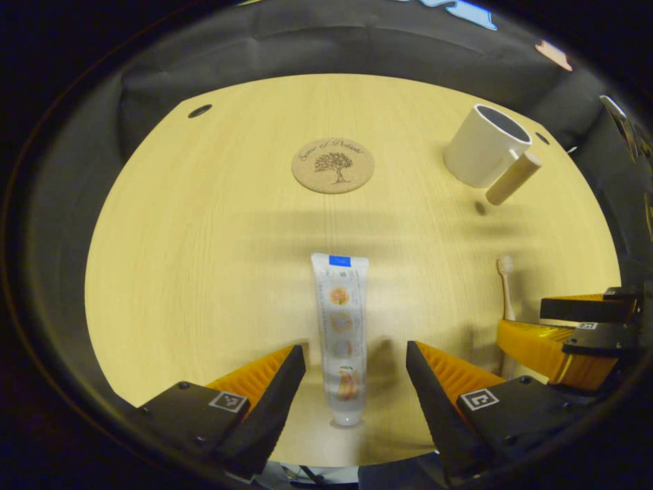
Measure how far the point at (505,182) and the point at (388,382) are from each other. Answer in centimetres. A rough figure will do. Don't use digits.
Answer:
Twenty-four centimetres.
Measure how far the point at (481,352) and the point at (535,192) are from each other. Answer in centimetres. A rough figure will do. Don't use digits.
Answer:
Thirty-one centimetres.
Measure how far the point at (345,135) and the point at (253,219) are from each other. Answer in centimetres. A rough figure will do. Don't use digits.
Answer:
Seventeen centimetres.
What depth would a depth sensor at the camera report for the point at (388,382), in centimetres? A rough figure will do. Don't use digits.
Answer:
Fifteen centimetres.
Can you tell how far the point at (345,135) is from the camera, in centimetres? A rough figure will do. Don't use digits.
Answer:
Twenty-five centimetres.
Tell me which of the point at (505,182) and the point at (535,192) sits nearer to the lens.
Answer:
The point at (505,182).
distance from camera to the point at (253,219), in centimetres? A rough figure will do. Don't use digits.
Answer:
Twenty-one centimetres.
